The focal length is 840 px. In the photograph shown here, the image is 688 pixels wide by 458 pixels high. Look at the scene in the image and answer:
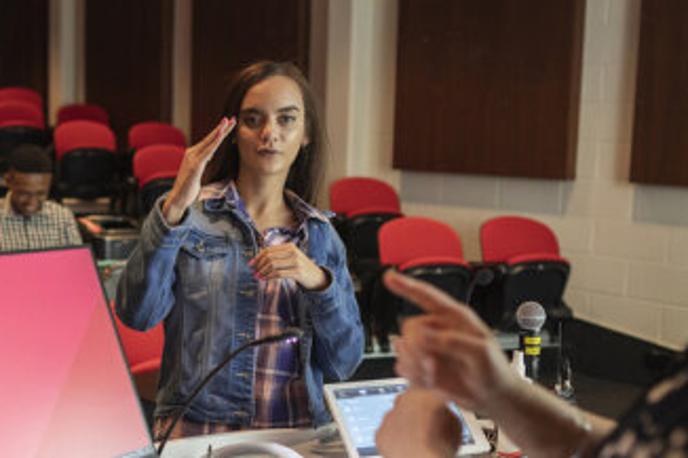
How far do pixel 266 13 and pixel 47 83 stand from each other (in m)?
3.69

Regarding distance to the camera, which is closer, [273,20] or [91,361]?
[91,361]

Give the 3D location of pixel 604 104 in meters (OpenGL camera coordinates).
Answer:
(1.54, 0.74, -5.20)

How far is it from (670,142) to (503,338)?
1593 mm

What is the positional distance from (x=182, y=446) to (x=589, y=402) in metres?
3.41

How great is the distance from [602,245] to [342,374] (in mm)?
3612

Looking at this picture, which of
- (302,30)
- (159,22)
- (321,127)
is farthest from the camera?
(159,22)

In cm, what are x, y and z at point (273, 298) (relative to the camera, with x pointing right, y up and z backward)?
(-16, -16, -190)

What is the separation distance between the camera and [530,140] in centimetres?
541

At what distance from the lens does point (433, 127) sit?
586 centimetres

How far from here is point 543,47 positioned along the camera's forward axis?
5336mm

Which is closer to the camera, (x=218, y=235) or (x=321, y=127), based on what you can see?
(x=218, y=235)

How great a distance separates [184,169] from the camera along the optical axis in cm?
175

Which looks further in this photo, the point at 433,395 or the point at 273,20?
the point at 273,20

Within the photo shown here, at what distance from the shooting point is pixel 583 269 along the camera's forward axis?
5.26 m

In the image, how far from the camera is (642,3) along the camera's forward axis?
196 inches

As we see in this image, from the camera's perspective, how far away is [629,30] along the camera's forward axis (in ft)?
16.7

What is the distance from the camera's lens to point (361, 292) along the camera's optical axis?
4494mm

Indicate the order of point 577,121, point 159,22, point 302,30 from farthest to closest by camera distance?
point 159,22 > point 302,30 > point 577,121

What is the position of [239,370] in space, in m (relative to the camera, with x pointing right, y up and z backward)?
(-0.23, -0.31, -1.85)

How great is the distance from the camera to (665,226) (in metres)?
4.95

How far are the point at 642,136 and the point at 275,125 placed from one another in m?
3.49

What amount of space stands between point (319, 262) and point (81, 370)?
0.91 m
